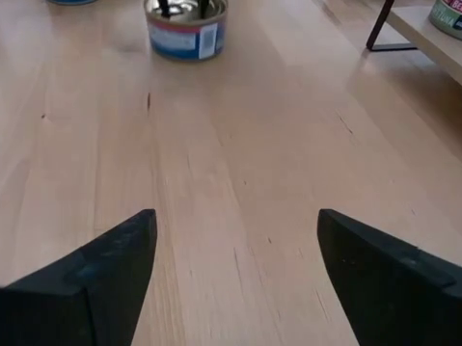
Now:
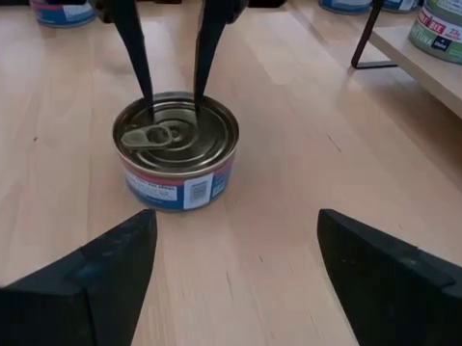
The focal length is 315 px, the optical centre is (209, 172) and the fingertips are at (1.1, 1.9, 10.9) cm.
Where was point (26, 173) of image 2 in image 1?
[33, 149]
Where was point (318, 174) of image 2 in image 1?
[328, 159]
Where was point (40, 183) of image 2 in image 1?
[48, 160]
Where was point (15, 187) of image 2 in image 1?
[23, 163]
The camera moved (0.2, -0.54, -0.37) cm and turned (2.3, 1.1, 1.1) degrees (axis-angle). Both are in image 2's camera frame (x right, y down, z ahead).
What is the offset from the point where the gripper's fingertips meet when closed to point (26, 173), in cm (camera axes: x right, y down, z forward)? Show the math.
In image 1: (33, 149)
Lens distortion: small
Without the rotation = (33, 149) rotated by (-2.3, -1.1, -1.1) degrees = (25, 165)
Parallax in y = 165 - 173 = -8 px, too small to triangulate
Depth ≈ 23.6 cm
Right of the camera ≈ -13.9 cm
Down from the camera ≈ 0.1 cm
Offset = (right, down, depth) - fingertips = (-13.9, 0.1, 23.6) - (1.1, 1.9, 10.9) = (-15.0, -1.8, 12.7) cm
Would closing now pinch that exact spot? no
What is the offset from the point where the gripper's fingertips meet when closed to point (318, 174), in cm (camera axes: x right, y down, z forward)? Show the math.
In image 1: (328, 159)
Lens distortion: small
Without the rotation = (328, 159) rotated by (-2.3, -1.1, -1.1) degrees = (321, 169)
Parallax in y = 169 - 174 = -5 px, too small to triangulate
Depth ≈ 25.2 cm
Right of the camera = (x - centre x) × depth / focal length = (318 - 209) × 25.2 / 315 = 8.7 cm
Down from the camera = (y - centre y) × depth / focal length = (174 - 172) × 25.2 / 315 = 0.2 cm
Offset = (right, down, depth) - fingertips = (8.7, 0.2, 25.2) - (1.1, 1.9, 10.9) = (7.6, -1.7, 14.3) cm
Would closing now pinch that exact spot? no
